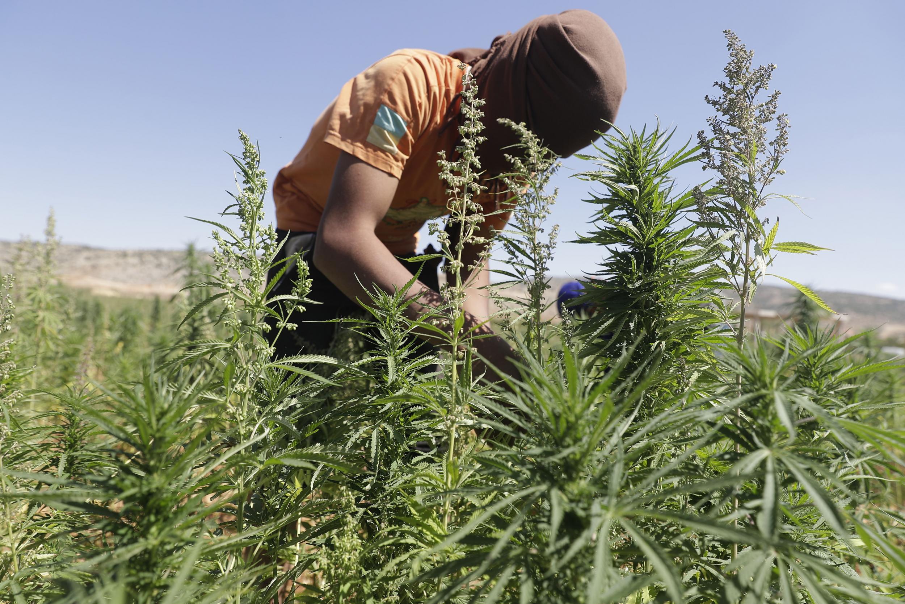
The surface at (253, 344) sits 599 millimeters from the camera.
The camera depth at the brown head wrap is 967 millimeters.
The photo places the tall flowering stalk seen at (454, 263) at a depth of 615 millimeters.
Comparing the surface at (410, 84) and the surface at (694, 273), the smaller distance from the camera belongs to the surface at (694, 273).
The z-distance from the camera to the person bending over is 964 millimeters.
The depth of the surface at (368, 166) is 930 millimeters.
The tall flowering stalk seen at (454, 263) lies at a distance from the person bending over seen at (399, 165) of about 403 millimeters.
